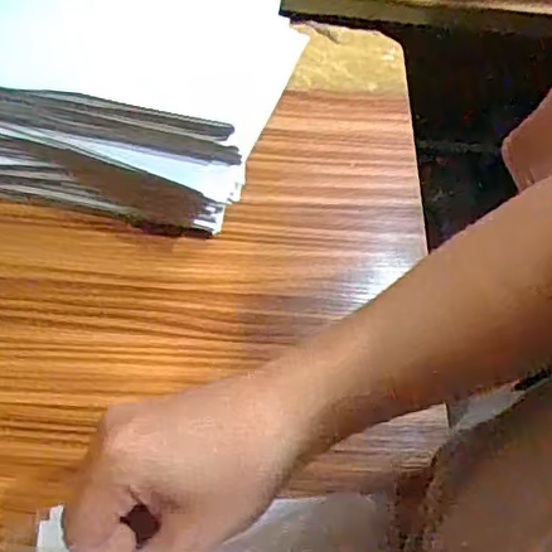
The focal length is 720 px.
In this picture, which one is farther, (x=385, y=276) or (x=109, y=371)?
(x=385, y=276)

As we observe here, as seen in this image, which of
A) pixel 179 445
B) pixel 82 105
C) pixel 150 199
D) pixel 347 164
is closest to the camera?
pixel 179 445

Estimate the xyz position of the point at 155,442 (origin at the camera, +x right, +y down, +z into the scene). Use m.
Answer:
(-0.054, 0.075, 0.323)

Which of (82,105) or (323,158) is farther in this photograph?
(323,158)

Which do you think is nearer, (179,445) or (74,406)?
(179,445)

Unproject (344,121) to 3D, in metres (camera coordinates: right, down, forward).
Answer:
(0.063, -0.142, 0.664)

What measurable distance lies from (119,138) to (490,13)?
494 millimetres

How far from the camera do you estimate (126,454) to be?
1.054 feet

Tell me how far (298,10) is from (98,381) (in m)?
0.482

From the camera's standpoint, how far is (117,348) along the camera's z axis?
0.515 meters

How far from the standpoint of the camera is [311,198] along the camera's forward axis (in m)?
0.610

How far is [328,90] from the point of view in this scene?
68.2 cm

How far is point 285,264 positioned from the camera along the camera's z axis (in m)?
0.571

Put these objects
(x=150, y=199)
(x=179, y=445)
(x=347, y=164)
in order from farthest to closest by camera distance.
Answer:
1. (x=347, y=164)
2. (x=150, y=199)
3. (x=179, y=445)

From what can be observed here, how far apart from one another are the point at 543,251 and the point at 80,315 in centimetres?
32.2

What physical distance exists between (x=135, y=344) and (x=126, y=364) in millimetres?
17

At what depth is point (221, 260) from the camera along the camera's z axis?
56.5cm

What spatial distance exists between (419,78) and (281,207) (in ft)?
1.134

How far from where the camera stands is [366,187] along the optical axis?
62.4 centimetres

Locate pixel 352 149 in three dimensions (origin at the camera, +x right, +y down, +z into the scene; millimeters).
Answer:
(68, -114, 648)

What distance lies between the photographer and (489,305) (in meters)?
0.371

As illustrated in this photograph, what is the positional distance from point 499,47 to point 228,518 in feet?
2.221

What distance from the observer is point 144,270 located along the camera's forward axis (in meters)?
0.551
